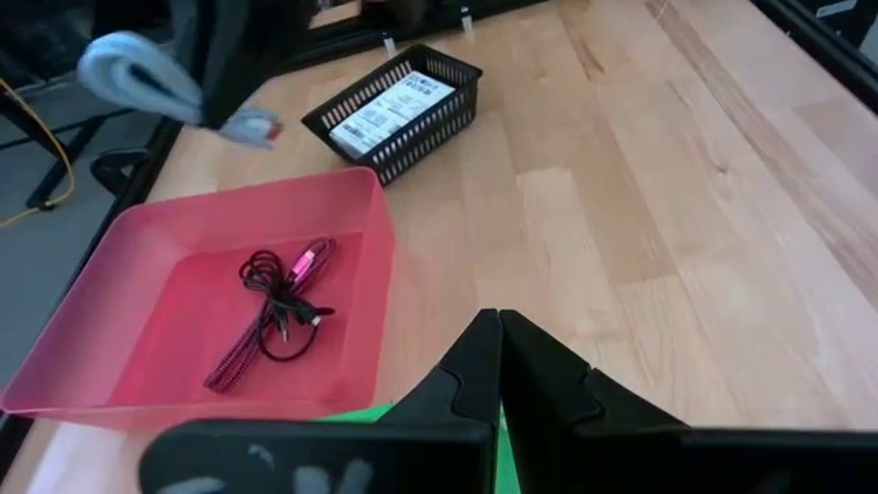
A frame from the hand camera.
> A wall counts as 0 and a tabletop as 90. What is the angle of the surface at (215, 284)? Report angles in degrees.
89 degrees
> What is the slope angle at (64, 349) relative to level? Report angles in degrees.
82 degrees
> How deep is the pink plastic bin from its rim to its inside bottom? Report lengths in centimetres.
6 centimeters
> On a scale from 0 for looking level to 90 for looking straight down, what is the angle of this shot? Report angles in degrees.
50 degrees
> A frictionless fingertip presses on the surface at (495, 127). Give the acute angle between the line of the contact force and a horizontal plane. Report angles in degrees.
90 degrees
